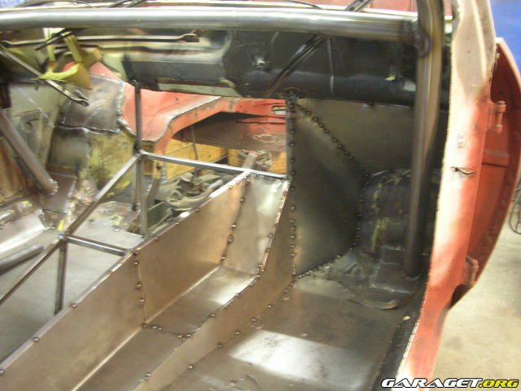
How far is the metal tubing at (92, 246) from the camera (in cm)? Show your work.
Edges: (63, 237), (127, 253)
Physical size ~ 15.7 cm
Size in pixels = sqrt((127 - 63)**2 + (253 - 237)**2) = 66 px
Focal length ~ 530 px
Depth = focal length * physical size / size in pixels = 530 * 15.7 / 66 = 126.1 cm
